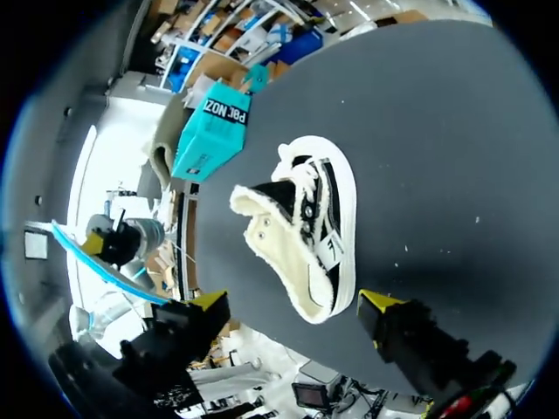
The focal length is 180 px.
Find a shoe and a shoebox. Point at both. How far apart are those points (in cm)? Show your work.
Shoe: at (310, 236), depth ≈ 18.2 cm
Shoebox: at (214, 131), depth ≈ 41.1 cm
Difference across the image ≈ 34.0 cm
Depth difference = 41.1 - 18.2 = 22.9 cm
Distance = √(difference across the image² + depth difference²) = √(34.0² + 22.9²) = 41.0 cm
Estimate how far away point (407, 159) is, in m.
0.19
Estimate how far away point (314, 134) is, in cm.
29.9
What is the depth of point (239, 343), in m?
1.84
